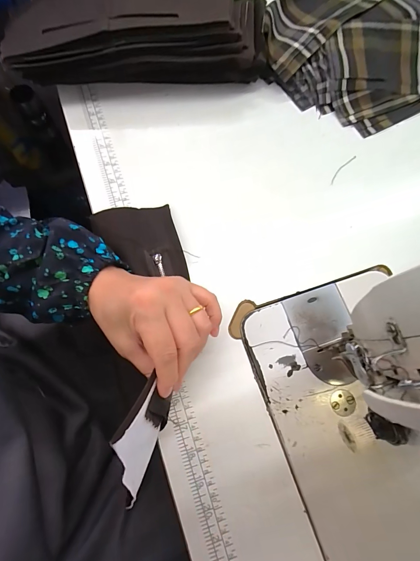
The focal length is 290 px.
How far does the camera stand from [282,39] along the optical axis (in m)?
0.391

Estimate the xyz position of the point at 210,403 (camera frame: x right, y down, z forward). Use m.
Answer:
(0.000, 0.123, 0.284)

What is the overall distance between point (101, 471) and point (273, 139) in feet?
1.662

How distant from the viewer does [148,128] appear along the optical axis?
379 millimetres

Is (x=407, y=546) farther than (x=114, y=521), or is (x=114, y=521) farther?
(x=114, y=521)

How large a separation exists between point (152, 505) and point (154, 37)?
0.587 m

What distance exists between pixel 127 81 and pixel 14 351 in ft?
1.295

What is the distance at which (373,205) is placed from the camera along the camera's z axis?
35.3cm

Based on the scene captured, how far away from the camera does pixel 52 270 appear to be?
252 mm

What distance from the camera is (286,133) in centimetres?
37.8

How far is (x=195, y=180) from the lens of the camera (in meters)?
0.388

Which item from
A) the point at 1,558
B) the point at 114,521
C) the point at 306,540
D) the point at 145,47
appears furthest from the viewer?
the point at 114,521

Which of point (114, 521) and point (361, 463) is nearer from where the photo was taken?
point (361, 463)

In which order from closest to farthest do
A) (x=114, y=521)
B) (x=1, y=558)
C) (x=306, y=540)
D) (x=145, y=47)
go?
1. (x=1, y=558)
2. (x=306, y=540)
3. (x=145, y=47)
4. (x=114, y=521)

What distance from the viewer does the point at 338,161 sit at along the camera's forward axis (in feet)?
1.212

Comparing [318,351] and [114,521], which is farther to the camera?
[114,521]

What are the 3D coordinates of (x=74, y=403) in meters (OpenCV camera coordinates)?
(-0.190, 0.173, 0.388)

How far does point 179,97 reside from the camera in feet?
1.277

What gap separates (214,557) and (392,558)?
161 millimetres

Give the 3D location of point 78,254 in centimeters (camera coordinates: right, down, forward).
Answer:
(-12.4, -2.3, 26.8)

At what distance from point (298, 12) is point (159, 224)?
346mm

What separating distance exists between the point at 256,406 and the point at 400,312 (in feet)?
0.590

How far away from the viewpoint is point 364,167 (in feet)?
1.208
